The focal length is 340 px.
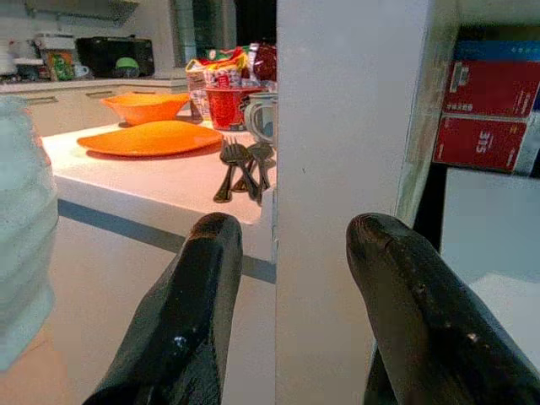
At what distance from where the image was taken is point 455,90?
674 millimetres

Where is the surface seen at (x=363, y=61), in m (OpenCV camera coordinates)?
(0.059, -0.085, 0.215)

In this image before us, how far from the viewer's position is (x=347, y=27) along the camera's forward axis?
21.3 centimetres

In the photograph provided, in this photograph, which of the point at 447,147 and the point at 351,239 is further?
the point at 447,147

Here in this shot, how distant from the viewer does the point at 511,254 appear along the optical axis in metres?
0.396

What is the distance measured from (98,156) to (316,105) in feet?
1.405

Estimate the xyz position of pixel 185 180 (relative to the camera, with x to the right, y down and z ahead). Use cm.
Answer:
(-10.6, -1.8, 42.5)

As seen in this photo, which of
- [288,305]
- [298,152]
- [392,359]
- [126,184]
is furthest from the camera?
[126,184]

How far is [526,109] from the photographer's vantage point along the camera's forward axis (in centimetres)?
63.6

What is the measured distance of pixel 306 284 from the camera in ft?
0.989

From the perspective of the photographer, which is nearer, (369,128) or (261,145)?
(369,128)

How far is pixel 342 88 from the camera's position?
0.227m

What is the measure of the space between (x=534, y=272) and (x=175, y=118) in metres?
0.718

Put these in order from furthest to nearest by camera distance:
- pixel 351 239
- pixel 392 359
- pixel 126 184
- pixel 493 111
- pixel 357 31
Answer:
pixel 493 111 > pixel 126 184 > pixel 357 31 > pixel 351 239 > pixel 392 359

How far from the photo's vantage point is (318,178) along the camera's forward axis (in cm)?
25.9

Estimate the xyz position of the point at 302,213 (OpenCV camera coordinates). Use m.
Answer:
(0.026, 0.015, 0.277)

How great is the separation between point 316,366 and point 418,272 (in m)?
0.309

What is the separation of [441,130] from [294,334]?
22.36 inches

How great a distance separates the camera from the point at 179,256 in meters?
0.077

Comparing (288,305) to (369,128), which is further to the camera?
(288,305)

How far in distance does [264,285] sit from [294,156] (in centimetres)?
14.5

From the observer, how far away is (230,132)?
2.301ft

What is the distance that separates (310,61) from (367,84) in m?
0.043
